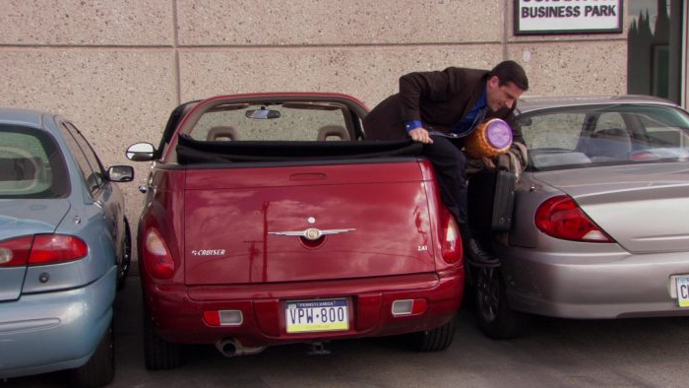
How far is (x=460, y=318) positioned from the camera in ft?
18.1

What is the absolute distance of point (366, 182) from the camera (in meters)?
4.04

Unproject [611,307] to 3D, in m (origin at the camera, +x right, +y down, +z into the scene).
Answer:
(1.39, 0.59, 4.12)

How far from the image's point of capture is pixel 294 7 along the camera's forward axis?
8.06 m

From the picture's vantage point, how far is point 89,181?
4.49 metres

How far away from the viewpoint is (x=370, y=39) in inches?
322

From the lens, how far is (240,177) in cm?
398

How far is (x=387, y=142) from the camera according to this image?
4.33 m

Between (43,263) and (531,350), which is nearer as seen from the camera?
(43,263)

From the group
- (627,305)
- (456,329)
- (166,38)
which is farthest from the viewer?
(166,38)

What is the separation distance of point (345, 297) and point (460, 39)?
16.7ft

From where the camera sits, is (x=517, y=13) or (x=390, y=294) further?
(x=517, y=13)

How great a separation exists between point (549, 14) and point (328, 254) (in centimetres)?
552

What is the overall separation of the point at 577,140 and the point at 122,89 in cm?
464

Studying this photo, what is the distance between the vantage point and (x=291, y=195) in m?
3.95

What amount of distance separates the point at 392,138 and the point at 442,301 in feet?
4.48

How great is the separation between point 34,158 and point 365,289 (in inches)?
72.5

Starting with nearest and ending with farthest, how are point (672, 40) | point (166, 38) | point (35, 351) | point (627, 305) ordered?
point (35, 351), point (627, 305), point (166, 38), point (672, 40)

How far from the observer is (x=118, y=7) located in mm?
7765

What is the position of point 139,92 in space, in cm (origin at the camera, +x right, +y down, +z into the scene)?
(-201, -100, 783)

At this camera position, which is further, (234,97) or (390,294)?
(234,97)

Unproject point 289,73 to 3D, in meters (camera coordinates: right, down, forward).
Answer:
(-0.56, -1.23, 8.12)

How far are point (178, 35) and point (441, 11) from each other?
270 centimetres
